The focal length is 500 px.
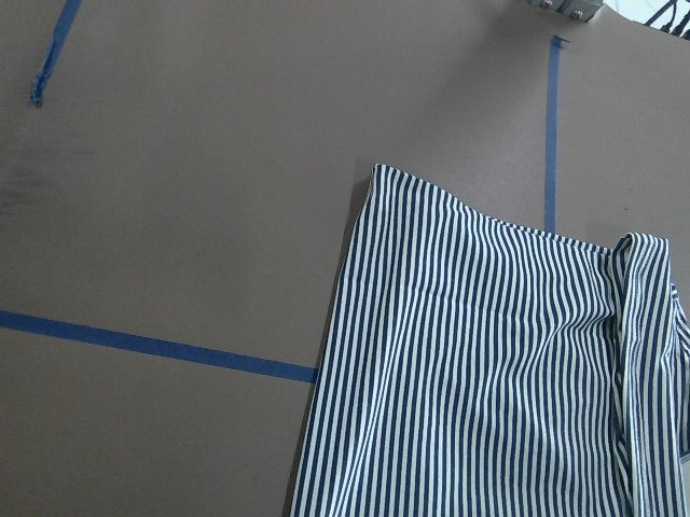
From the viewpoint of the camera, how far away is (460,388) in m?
0.35

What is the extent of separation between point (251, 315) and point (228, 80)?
7.21 inches

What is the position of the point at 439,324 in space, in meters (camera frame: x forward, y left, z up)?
(0.359, -0.067, -0.045)

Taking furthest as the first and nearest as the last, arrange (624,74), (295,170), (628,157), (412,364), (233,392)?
(624,74) > (628,157) > (295,170) > (412,364) > (233,392)

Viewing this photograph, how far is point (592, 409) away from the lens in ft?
1.20

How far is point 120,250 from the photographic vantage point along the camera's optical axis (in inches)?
12.97

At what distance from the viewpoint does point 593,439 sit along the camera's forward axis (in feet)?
1.18

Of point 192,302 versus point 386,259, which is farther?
point 386,259

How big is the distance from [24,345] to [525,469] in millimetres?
332

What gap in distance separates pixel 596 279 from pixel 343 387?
222mm

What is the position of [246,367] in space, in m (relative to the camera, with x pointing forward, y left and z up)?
(0.325, 0.064, -0.069)

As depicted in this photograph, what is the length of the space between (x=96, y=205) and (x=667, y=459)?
440mm

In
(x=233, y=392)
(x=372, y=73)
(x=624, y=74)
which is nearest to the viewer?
(x=233, y=392)

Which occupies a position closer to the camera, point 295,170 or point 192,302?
point 192,302

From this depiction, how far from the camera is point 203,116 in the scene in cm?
37.0

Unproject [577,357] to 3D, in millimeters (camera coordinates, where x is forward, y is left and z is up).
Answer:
(375, -173, -72)

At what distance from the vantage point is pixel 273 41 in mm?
402

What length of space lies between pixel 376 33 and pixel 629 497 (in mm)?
407

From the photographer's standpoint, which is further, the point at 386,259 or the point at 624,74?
the point at 624,74

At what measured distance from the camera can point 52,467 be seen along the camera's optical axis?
0.29 m

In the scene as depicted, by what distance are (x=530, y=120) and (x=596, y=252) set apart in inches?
4.99

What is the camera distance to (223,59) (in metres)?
0.39

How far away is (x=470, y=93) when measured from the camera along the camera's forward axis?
1.412 feet
